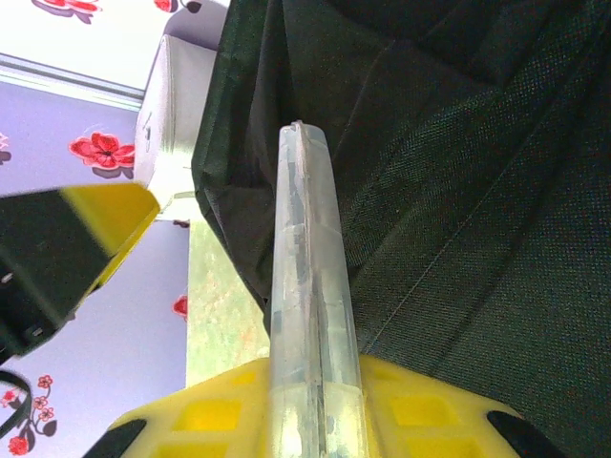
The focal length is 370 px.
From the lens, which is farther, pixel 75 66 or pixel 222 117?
pixel 75 66

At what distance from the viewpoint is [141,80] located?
69.3cm

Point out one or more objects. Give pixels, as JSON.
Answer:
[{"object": "clear case", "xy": [305, 286]}]

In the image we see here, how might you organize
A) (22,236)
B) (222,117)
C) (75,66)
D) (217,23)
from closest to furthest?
(22,236)
(222,117)
(217,23)
(75,66)

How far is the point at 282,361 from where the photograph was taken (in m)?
0.071

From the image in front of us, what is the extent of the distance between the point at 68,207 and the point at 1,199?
22 mm

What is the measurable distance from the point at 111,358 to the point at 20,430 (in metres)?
0.151

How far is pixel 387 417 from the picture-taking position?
0.063m

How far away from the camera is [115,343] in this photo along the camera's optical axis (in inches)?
25.87

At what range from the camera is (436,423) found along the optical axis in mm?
70

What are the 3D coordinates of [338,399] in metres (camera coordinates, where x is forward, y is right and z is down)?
(0.064, 0.005, 0.029)

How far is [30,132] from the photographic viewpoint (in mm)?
640

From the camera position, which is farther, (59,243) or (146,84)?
(146,84)

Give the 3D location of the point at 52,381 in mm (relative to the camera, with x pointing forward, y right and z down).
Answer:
(599, -417, 247)

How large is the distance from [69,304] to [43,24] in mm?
597

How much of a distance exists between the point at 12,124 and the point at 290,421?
30.94 inches

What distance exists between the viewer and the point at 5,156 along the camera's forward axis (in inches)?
24.23

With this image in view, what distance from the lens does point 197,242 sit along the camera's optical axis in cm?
63.5
